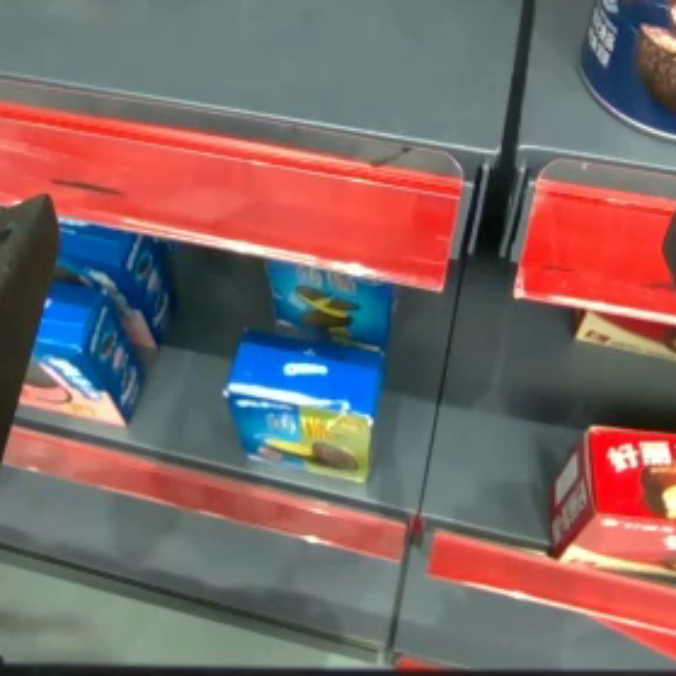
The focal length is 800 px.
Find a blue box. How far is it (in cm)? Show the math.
Location: (301, 391)
Edge pixels: (225, 393), (376, 416)
Apparent size = sqrt((376 - 225)^2 + (416 - 393)^2) = 153 px
True size ≈ 9.8 cm
Distance from the camera = focal length * true size / apparent size = 800 * 9.8 / 153 = 51.2 cm
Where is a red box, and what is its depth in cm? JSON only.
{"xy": [657, 495], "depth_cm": 48.3}
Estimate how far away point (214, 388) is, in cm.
63.5
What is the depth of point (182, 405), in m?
0.629
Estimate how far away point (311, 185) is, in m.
0.266
